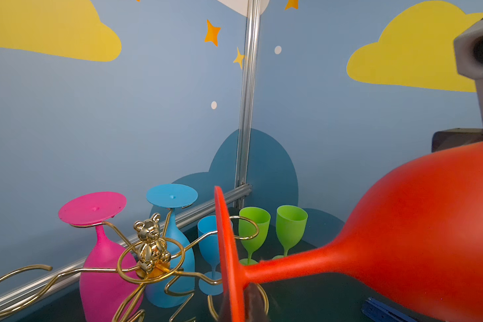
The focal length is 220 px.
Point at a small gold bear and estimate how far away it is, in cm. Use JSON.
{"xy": [154, 253], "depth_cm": 22.1}
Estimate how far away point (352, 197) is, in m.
0.71
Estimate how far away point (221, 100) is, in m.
0.77
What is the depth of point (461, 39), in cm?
15.1
